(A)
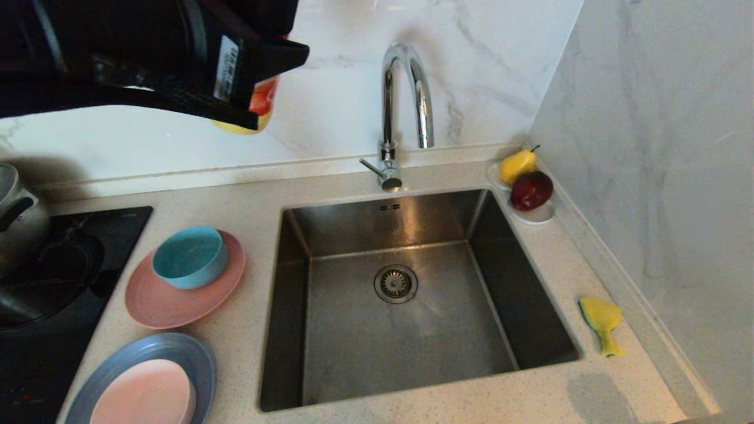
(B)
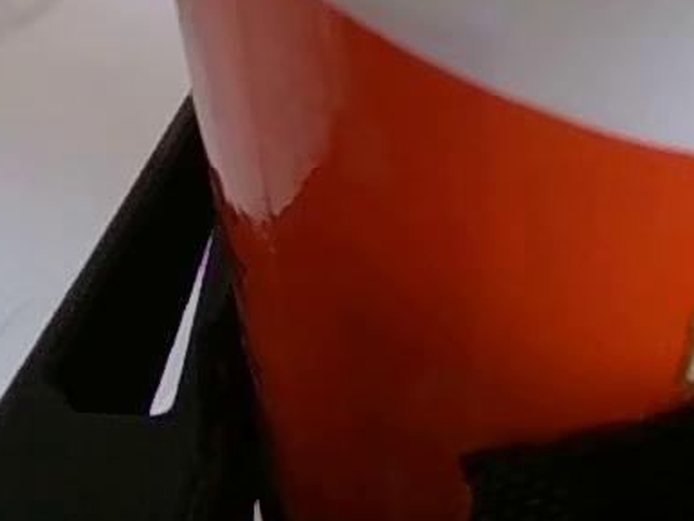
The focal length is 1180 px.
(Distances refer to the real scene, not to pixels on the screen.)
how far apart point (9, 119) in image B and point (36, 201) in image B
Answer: About 4.3cm.
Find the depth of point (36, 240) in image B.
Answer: It's about 51.1cm away.
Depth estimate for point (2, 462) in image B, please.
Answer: 8.8cm from the camera.
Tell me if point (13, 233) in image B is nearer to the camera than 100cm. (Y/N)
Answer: Y
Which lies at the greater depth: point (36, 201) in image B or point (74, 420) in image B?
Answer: My answer is point (36, 201) in image B.
